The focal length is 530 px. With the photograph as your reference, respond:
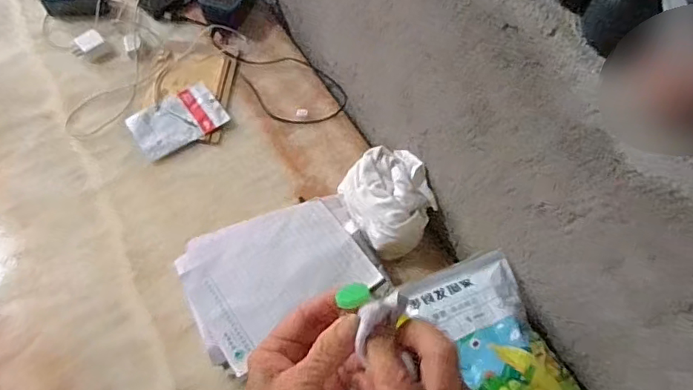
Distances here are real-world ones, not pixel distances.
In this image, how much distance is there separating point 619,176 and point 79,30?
104.6cm

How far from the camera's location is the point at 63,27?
3.594 feet

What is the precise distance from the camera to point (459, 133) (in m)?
0.739

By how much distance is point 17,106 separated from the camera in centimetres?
101.3

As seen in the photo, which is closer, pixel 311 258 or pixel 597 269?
pixel 597 269

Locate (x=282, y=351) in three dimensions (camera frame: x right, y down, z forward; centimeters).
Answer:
(-4.1, 10.1, 34.2)

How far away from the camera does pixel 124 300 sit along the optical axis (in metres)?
0.842

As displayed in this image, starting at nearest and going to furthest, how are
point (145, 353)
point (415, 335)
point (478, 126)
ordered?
point (415, 335) → point (478, 126) → point (145, 353)

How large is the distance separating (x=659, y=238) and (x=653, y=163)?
79mm

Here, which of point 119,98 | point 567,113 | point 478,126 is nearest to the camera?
point 567,113

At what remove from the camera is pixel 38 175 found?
94.5 cm

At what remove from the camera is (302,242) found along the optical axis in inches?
33.77

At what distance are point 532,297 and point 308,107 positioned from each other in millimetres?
545

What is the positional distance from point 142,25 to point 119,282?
0.561 metres

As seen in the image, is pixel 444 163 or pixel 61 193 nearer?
pixel 444 163

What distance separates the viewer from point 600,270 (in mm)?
603

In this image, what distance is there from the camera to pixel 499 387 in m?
0.648

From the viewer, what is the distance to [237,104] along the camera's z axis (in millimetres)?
1035

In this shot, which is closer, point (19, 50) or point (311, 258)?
point (311, 258)

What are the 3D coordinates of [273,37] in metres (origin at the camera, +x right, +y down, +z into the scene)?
(-0.152, -0.328, 1.109)

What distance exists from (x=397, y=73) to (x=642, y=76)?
1.362 ft

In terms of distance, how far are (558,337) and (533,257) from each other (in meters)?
0.126

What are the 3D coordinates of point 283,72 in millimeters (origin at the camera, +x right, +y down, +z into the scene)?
(-126, -247, 1072)
